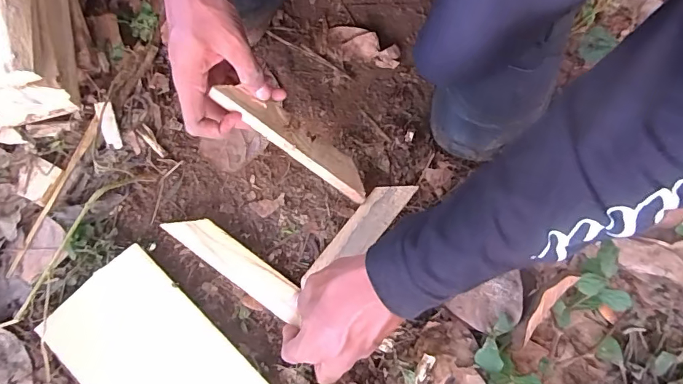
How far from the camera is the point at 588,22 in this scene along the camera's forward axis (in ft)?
1.531

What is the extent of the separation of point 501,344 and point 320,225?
0.192m

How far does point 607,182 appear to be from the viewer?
0.765 ft

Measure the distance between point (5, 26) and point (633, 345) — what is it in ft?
1.958

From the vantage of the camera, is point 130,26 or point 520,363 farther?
point 130,26

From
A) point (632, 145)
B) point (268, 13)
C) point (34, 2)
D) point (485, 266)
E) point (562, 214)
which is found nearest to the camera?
point (632, 145)

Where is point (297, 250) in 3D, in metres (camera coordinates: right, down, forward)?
(-0.043, 0.057, 0.432)

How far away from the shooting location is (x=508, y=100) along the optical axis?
405 millimetres

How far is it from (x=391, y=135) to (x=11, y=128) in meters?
0.362

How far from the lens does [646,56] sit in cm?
22.4

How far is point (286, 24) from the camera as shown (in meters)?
0.497

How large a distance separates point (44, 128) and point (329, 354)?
0.347 metres

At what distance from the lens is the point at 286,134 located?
398mm

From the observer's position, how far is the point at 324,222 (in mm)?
436

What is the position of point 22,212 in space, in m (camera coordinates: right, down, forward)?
(-0.297, 0.019, 0.415)

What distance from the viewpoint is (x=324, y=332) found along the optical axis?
32.4 centimetres

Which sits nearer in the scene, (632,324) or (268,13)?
(632,324)

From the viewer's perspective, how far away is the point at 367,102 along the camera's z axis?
47.0cm

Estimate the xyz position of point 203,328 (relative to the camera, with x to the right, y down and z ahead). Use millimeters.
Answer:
(-124, 123, 402)

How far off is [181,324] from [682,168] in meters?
0.385

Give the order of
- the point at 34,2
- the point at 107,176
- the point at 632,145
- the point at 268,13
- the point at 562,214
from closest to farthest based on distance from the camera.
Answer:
the point at 632,145, the point at 562,214, the point at 34,2, the point at 107,176, the point at 268,13

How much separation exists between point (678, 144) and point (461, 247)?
0.119 meters

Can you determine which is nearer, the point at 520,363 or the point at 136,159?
the point at 520,363
